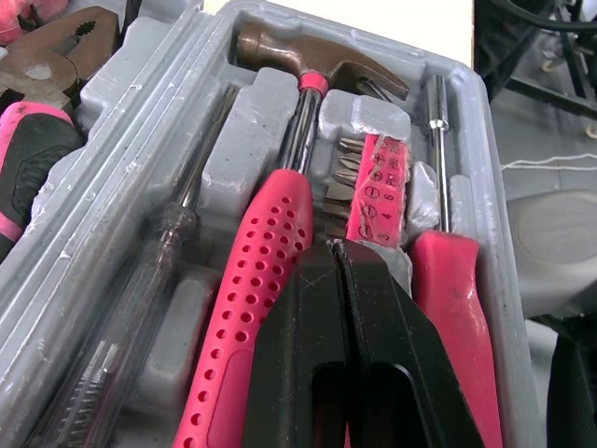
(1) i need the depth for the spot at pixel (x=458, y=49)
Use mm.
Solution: 200 mm
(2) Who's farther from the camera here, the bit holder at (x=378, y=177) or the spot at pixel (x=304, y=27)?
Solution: the spot at pixel (x=304, y=27)
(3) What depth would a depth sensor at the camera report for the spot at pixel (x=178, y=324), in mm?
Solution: 86 mm
